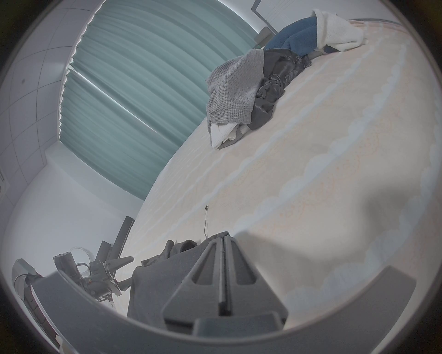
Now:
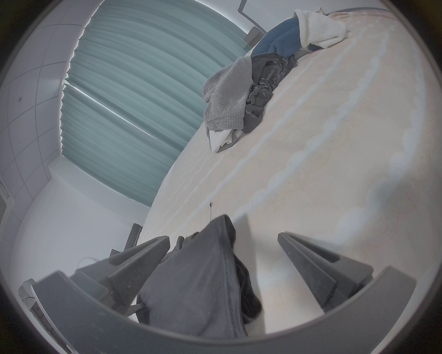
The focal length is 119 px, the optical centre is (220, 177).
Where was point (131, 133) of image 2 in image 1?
[130, 124]
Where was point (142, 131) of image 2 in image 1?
[141, 123]
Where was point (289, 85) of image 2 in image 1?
[303, 83]
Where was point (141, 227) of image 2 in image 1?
[133, 220]
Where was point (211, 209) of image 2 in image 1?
[207, 213]
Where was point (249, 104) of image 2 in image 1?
[259, 98]
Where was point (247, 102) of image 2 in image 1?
[257, 96]
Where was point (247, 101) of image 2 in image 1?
[257, 94]
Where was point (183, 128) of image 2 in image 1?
[183, 123]
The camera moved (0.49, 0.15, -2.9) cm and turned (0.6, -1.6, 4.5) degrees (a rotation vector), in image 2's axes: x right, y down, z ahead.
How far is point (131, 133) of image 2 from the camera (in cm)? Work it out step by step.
Same point in image 1: (130, 124)
Lens distortion: too large to triangulate
Depth by eye ≈ 139.5 cm
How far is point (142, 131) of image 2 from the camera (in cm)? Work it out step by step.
Same point in image 1: (141, 123)
Lens distortion: too large to triangulate
Depth by eye ≈ 140.2 cm
